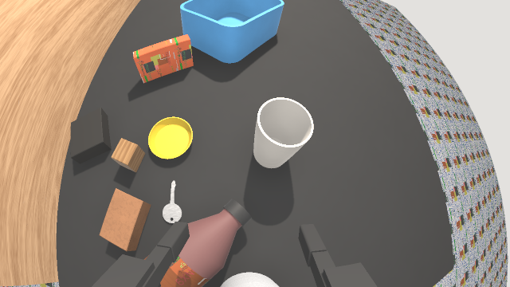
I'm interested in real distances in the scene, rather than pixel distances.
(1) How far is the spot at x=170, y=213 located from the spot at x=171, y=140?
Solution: Approximately 3.9 in
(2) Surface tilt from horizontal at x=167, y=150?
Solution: Approximately 0°
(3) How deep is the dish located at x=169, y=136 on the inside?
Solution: Approximately 0.4 in
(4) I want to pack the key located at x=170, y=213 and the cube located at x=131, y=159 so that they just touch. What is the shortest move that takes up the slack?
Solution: Approximately 2.1 in
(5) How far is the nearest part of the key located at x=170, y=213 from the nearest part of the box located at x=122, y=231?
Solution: Approximately 0.7 in
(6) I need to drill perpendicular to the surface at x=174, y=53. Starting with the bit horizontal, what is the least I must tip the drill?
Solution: Approximately 0°
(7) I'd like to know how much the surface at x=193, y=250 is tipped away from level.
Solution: Approximately 3°
